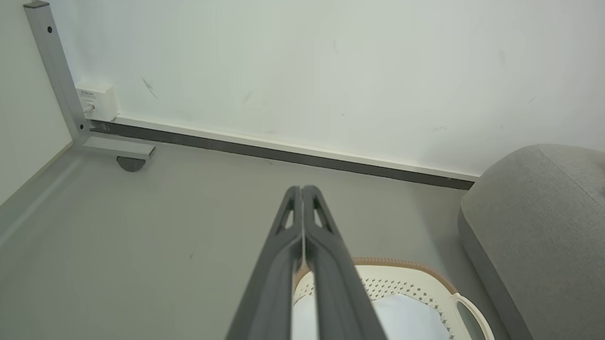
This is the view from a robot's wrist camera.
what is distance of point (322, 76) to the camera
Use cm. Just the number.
69.1

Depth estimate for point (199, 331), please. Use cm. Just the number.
44.2

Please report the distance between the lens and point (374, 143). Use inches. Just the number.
32.4

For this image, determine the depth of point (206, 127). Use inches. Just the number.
30.7

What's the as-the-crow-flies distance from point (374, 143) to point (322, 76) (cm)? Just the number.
27.1

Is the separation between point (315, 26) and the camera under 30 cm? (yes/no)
no

